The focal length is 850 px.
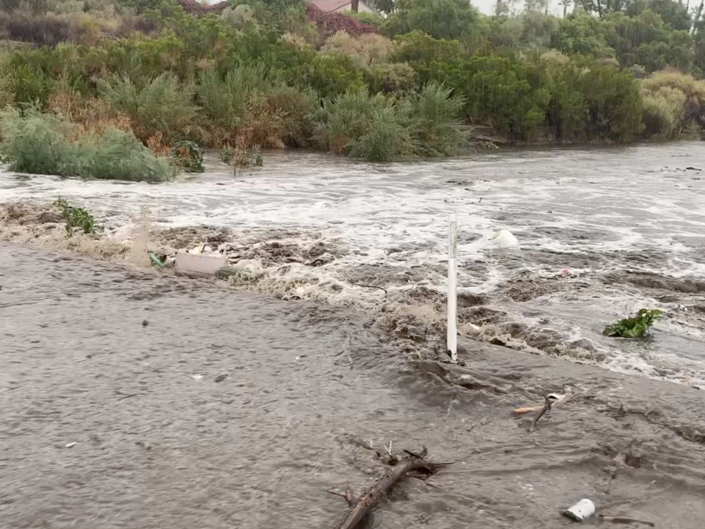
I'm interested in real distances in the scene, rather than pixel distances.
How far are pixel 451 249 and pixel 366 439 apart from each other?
1.48m

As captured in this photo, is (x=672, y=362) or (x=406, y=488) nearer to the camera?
(x=406, y=488)

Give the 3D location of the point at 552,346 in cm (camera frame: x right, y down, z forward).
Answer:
(122, 50, 525)

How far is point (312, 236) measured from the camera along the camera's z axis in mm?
8607

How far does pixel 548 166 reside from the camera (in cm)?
1810

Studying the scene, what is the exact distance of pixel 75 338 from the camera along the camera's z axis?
4.88m

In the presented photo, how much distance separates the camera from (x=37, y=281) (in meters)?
6.10

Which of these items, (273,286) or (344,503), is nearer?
(344,503)

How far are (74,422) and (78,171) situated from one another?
9.35m

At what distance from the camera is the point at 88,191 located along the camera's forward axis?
36.1 ft

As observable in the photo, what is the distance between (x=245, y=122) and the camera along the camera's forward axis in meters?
18.5

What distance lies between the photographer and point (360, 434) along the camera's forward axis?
12.3 ft

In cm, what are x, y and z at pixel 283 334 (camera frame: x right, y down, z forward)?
(-42, 42, 516)

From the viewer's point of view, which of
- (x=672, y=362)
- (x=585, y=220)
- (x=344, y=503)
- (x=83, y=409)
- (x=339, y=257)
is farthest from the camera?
(x=585, y=220)

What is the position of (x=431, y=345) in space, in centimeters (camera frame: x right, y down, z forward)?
(45, 46, 488)

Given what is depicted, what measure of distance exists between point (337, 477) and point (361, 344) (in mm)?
1668

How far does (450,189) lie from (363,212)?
3.14 metres

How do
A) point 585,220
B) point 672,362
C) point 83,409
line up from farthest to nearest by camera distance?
point 585,220, point 672,362, point 83,409

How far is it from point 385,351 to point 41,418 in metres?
1.91

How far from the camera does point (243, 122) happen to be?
726 inches

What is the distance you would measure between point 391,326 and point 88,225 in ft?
13.1

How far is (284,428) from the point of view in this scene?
3.77m

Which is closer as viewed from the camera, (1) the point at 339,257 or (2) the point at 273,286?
(2) the point at 273,286
